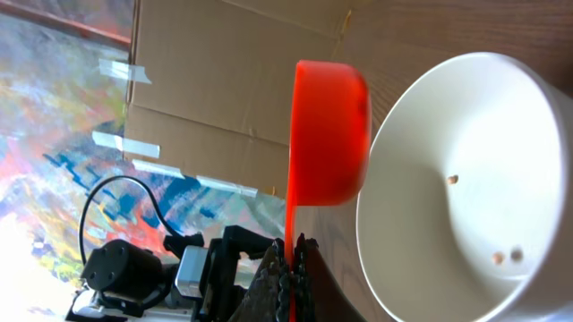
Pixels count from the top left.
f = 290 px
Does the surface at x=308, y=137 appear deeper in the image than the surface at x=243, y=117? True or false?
false
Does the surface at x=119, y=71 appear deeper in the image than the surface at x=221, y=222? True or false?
false
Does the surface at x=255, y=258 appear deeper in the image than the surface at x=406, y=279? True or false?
true
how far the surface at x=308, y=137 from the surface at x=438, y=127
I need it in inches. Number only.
7.1
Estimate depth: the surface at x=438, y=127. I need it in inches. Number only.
9.1
